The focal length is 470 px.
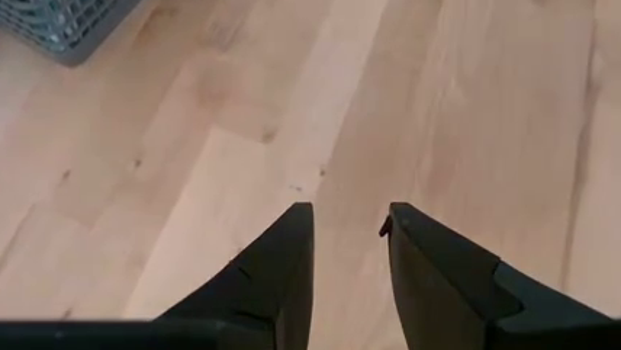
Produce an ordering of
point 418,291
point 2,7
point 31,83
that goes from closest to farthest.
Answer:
point 418,291
point 2,7
point 31,83

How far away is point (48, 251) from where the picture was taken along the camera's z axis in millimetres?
322

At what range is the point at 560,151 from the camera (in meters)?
0.379

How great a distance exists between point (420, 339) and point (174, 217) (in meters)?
0.276

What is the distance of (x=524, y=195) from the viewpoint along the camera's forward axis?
14.30 inches

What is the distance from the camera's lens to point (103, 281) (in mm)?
319

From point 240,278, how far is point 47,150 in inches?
13.22

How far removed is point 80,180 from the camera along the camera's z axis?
34.1cm

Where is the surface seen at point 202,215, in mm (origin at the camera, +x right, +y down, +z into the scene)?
(-77, 29, 339)

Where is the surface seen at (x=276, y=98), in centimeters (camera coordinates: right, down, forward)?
(-2.7, -6.2, 37.7)

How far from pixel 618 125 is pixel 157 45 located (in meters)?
0.394

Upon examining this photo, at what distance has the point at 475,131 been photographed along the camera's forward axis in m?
0.380

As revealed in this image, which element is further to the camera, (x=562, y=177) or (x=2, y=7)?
(x=562, y=177)

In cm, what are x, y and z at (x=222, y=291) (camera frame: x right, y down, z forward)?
(-1.2, 1.6, 6.5)

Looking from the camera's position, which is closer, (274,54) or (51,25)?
(51,25)

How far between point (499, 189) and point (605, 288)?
0.100m

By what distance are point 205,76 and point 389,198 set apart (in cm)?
17.6

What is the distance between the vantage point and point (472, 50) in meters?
0.408

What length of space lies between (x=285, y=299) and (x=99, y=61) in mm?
372

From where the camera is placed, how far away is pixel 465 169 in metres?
0.367

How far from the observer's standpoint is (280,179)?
1.159ft

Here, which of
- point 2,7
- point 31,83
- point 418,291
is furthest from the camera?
point 31,83

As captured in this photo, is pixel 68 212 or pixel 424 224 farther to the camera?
pixel 68 212
